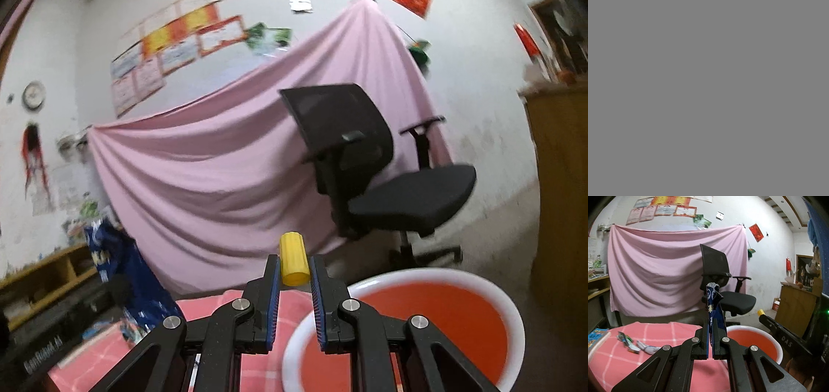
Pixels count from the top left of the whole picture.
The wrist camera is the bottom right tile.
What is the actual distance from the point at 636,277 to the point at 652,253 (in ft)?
0.98

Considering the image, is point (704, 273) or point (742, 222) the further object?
point (742, 222)

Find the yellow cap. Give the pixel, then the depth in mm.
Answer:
(761, 312), 173 mm

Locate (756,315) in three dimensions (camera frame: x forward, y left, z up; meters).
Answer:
(1.624, -0.939, -0.341)

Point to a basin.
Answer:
[778,345]

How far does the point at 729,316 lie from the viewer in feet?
4.74

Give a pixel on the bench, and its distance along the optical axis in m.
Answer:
[655,332], 0.272 m

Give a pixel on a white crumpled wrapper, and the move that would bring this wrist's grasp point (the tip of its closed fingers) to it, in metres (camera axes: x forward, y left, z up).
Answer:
(648, 348), offset (0.051, 0.163, -0.101)

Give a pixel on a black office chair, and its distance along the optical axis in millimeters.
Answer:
(720, 274), 569 millimeters

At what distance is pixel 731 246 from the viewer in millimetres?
1086

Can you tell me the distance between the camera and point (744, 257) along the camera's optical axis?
3.810ft

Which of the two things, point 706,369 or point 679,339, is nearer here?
point 706,369

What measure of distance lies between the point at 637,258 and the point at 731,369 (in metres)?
1.08

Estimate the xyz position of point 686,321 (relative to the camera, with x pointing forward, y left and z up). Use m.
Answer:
(1.162, 0.291, -0.310)

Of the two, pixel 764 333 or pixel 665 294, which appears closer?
pixel 764 333

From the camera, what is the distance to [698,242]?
0.92 m

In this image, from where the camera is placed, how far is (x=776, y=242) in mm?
1501

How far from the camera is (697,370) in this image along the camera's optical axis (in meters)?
0.17

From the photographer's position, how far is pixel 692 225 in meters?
0.85

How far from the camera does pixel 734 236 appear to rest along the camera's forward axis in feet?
3.47

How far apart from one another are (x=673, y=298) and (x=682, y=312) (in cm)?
19.3

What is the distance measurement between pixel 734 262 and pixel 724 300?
2.310 ft

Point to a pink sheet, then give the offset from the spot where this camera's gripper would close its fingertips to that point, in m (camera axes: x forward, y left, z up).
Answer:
[655,268], offset (0.668, 0.540, 0.334)
